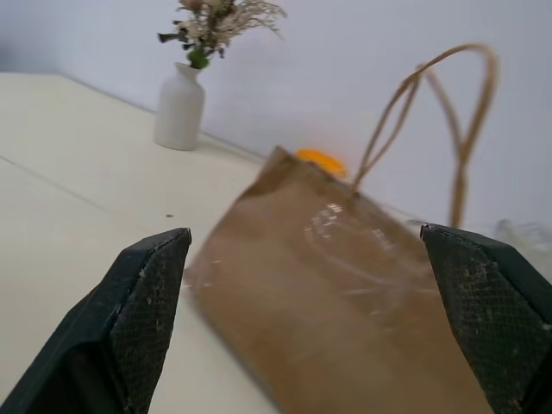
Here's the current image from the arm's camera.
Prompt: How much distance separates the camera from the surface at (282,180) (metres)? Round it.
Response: The surface at (282,180) lies at roughly 0.26 m from the camera.

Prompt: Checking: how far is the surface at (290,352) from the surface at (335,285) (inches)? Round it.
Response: Measured in 3D, the distance from the surface at (290,352) to the surface at (335,285) is 2 in.

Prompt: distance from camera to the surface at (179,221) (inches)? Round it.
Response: The surface at (179,221) is at a depth of 15 in.

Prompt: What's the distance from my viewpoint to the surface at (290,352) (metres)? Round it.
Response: The distance between the lens and the surface at (290,352) is 0.20 m.

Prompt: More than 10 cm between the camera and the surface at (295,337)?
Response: yes

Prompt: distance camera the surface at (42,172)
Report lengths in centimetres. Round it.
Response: From the lens, the surface at (42,172) is about 40 cm away.

